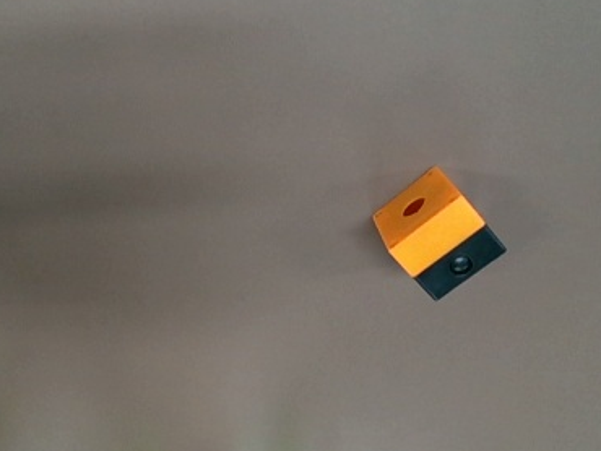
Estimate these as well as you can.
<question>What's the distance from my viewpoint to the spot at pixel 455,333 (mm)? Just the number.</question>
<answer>636</answer>
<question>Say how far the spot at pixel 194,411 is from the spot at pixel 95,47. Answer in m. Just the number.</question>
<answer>0.380</answer>
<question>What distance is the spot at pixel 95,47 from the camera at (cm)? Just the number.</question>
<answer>49.6</answer>
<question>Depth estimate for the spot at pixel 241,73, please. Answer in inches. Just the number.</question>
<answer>20.3</answer>
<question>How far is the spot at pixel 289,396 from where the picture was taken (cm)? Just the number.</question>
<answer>65.4</answer>
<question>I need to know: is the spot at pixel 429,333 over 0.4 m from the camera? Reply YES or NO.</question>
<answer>YES</answer>
